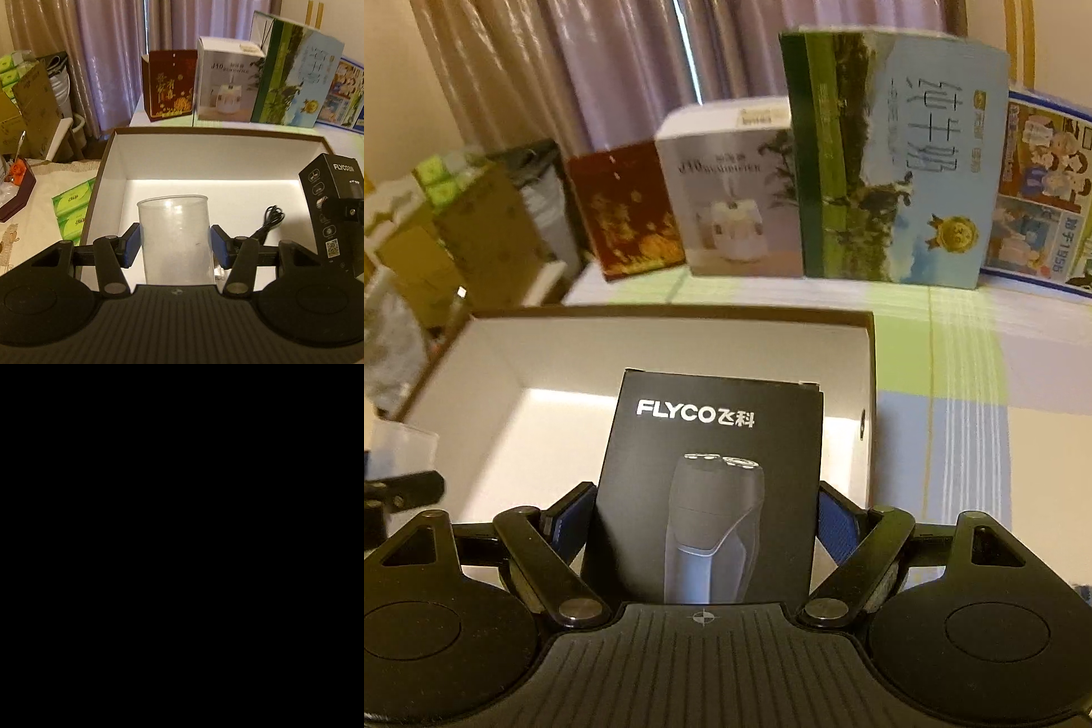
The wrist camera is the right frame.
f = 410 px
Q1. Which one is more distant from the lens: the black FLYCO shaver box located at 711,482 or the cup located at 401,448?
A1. The cup.

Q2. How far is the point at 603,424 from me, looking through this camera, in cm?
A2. 36.0 cm.

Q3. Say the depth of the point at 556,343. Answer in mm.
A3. 332 mm.

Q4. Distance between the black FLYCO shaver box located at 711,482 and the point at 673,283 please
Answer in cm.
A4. 39.3 cm.

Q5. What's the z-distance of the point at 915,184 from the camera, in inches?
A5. 13.3 in.

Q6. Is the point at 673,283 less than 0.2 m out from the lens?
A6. No.

